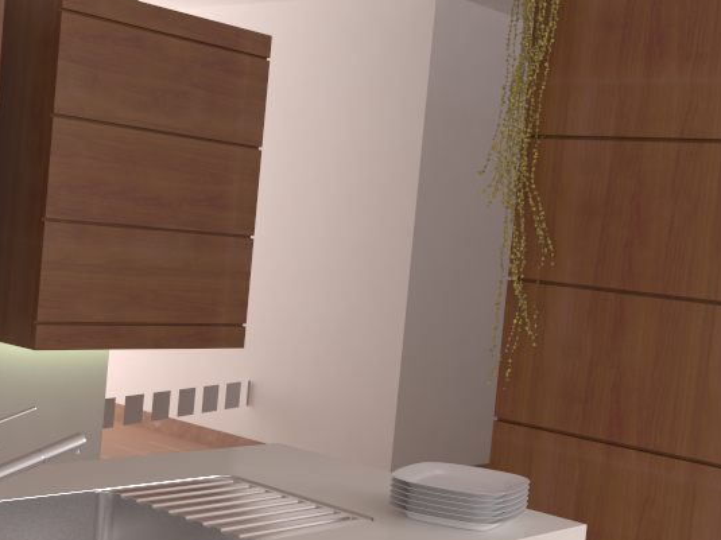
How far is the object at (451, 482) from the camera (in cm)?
212.9
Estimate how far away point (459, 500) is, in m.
2.12
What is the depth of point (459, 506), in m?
2.12
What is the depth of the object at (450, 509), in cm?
213.1
